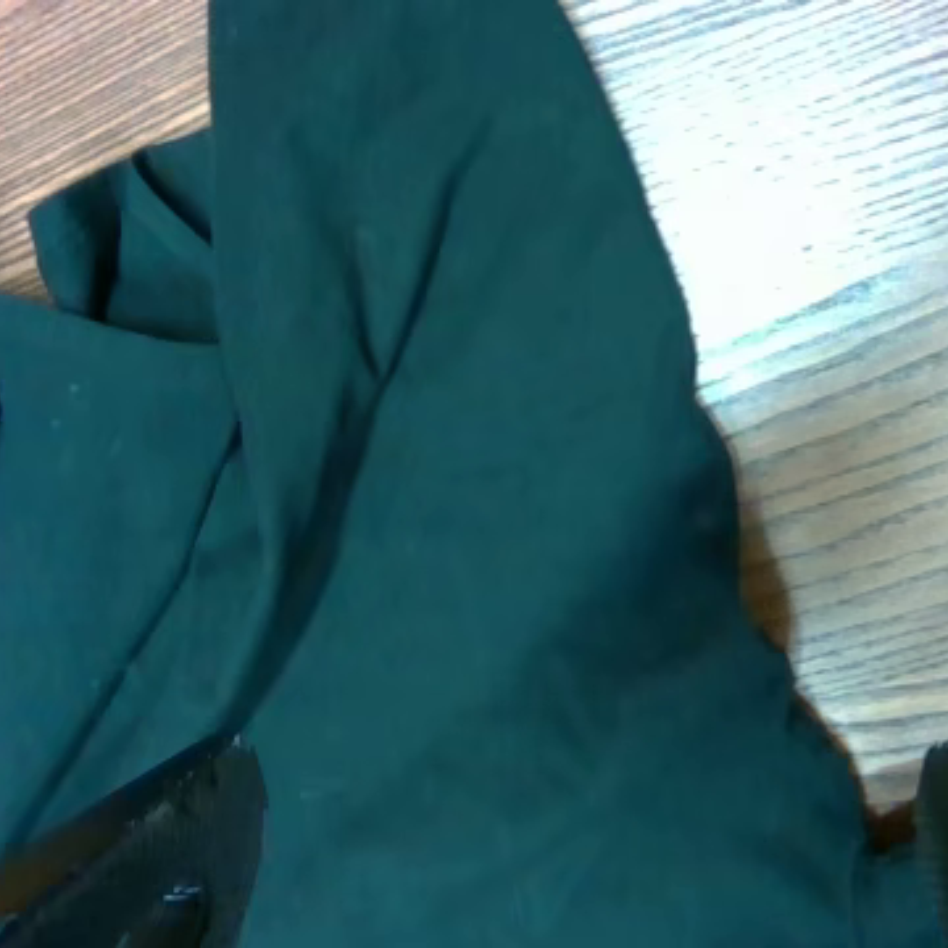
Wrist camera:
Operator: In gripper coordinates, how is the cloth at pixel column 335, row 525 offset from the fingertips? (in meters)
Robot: 0.087 to the left, then 0.067 down, then 0.185 forward
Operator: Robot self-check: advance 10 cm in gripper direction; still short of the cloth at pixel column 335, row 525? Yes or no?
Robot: yes
